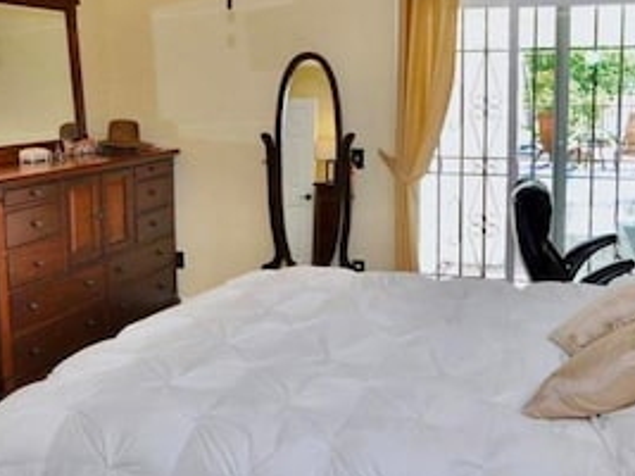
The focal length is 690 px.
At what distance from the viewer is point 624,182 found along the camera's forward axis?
404cm

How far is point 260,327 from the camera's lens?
247 cm

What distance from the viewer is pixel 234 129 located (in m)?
4.85

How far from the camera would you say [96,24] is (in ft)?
16.2

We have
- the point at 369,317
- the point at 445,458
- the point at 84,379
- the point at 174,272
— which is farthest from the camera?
the point at 174,272

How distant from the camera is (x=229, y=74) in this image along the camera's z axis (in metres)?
4.77

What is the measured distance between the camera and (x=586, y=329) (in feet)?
6.98

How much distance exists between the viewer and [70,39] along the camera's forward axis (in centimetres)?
467

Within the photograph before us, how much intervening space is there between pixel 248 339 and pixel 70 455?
26.9 inches

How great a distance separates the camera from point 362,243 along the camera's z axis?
465 cm

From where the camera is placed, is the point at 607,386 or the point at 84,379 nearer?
the point at 607,386

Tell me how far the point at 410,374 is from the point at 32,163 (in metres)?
3.01

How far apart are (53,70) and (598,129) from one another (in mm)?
3493

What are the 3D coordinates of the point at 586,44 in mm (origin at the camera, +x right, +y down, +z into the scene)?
(1630, -1173, 3960)

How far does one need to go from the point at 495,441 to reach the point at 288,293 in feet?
4.33

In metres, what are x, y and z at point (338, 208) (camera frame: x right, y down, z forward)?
(0.15, -0.21, 4.50)

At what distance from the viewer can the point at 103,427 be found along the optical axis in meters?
1.87

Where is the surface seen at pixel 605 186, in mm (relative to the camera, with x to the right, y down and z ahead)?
(1770, -319, 4102)

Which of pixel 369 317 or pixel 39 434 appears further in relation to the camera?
pixel 369 317

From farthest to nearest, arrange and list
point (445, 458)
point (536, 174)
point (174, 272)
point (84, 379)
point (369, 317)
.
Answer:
point (174, 272)
point (536, 174)
point (369, 317)
point (84, 379)
point (445, 458)

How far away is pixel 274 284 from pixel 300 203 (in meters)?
1.77

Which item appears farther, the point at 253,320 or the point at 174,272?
the point at 174,272

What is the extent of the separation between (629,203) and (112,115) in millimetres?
3625
